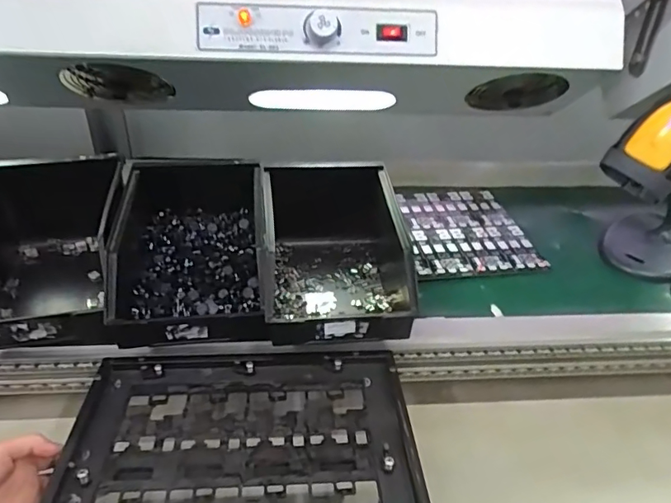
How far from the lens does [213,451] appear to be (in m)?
0.446

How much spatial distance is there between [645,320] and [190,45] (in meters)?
0.636

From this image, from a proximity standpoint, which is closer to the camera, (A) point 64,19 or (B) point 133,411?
(B) point 133,411

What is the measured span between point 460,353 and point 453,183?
1.312 ft

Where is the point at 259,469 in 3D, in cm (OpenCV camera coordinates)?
(-6.6, 19.0, 43.5)

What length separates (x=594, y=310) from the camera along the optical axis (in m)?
0.636

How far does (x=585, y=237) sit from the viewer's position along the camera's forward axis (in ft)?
2.559

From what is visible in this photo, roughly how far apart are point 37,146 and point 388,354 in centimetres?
63.0

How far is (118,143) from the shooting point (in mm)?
761

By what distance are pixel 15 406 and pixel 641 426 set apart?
757 millimetres

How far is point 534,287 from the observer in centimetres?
66.5

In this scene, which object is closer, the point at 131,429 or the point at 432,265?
the point at 131,429

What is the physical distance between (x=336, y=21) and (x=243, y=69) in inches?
4.50

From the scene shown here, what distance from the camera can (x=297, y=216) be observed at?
695 mm

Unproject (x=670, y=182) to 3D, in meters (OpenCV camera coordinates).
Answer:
(0.369, -0.076, 0.551)

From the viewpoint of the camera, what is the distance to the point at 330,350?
21.64 inches

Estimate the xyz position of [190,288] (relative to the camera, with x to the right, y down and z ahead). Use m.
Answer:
(-0.171, 0.043, 0.589)

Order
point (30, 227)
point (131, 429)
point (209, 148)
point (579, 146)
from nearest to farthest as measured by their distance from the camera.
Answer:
point (131, 429), point (30, 227), point (209, 148), point (579, 146)

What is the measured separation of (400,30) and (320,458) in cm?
44.3

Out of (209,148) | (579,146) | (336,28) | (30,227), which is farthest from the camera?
(579,146)

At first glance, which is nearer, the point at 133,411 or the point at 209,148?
the point at 133,411

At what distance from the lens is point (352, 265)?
0.687 meters

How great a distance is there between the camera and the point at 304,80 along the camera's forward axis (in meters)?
0.608
